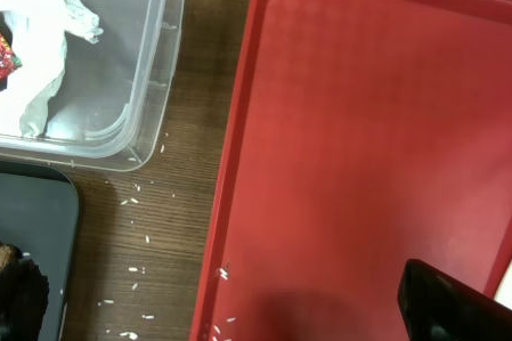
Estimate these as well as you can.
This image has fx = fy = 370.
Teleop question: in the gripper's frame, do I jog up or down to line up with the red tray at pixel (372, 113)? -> In gripper coordinates, the vertical direction toward the red tray at pixel (372, 113) is down.
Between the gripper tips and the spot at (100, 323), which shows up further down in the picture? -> In the picture, the spot at (100, 323) appears further down.
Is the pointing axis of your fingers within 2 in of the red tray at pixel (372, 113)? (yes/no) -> no
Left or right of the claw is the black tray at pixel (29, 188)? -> Relative to the gripper, the black tray at pixel (29, 188) is on the left.
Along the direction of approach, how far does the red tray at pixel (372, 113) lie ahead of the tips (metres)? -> Ignoring sideways offset, the red tray at pixel (372, 113) is ahead of the fingertips along the gripper's pointing direction by 0.210 m.
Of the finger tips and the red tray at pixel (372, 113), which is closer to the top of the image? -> The red tray at pixel (372, 113) is closer to the top edge than the finger tips.
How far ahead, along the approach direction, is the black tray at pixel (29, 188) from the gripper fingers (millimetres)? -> Looking down the gripper's axis, the fingertips are behind the black tray at pixel (29, 188) by 152 mm.
